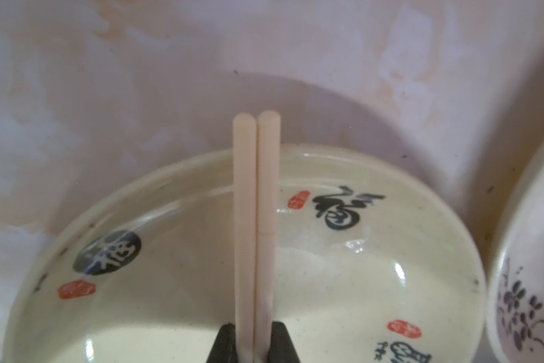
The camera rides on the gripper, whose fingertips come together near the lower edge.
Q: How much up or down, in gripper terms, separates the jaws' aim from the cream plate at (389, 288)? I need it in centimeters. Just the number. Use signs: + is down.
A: -1.1
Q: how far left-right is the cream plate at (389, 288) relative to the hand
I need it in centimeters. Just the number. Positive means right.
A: 5.0
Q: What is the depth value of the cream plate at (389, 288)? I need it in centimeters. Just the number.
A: 10.1
